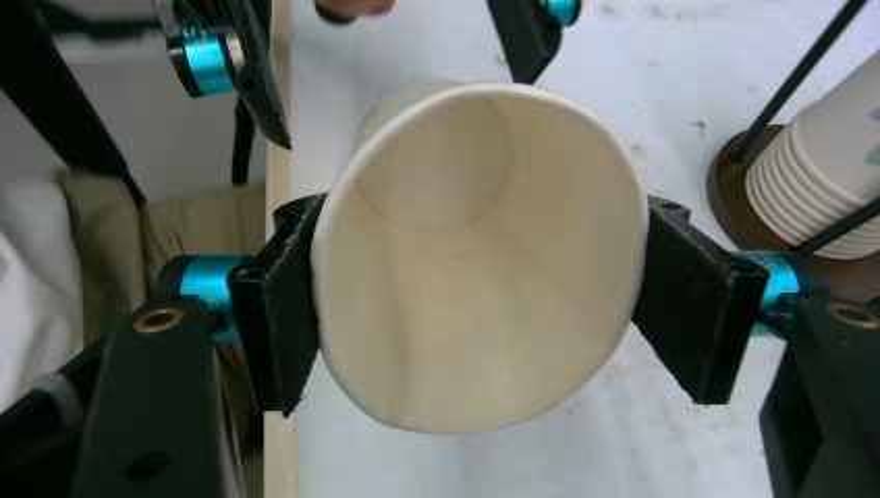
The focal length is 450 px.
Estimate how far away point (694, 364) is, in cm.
8.1
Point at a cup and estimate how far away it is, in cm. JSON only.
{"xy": [476, 301], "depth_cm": 12.5}
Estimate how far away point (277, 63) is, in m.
0.312
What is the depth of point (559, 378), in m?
0.102
